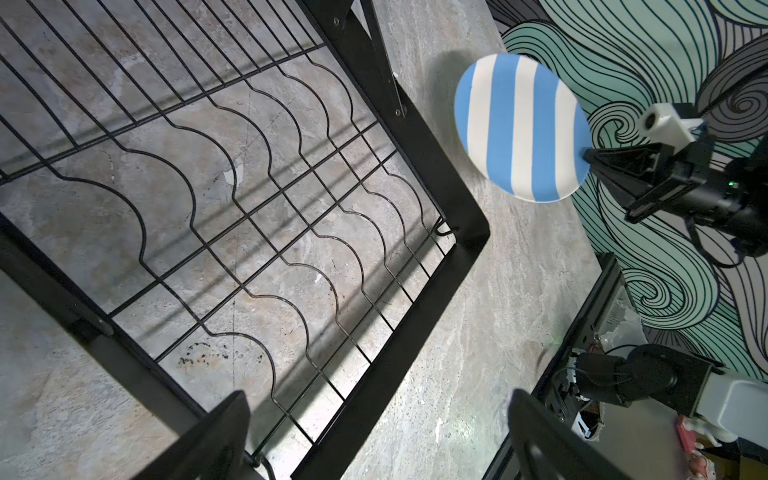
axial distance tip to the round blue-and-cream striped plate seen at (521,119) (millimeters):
349
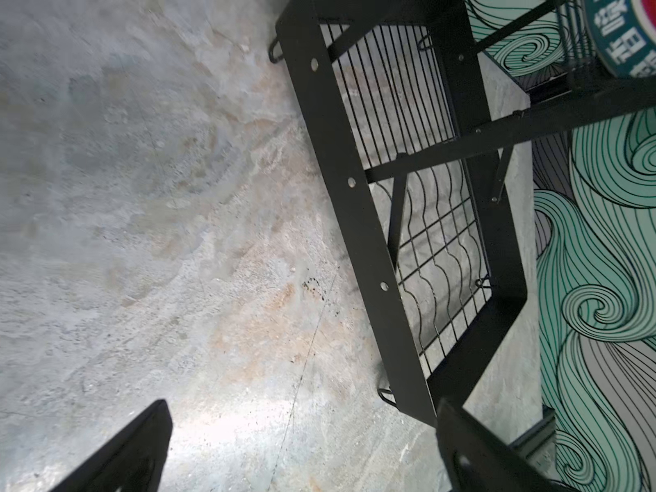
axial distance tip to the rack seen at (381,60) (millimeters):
358
